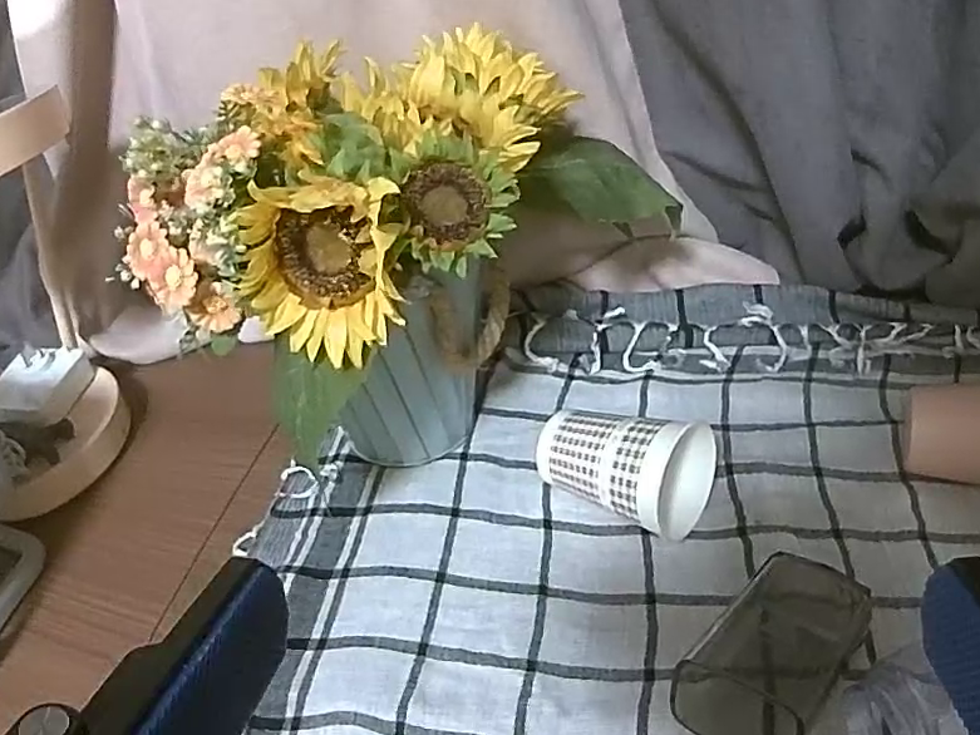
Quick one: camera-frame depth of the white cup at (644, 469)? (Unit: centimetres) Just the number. 42
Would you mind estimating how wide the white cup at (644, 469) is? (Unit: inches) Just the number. 2
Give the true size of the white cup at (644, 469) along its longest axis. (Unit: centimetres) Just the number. 11
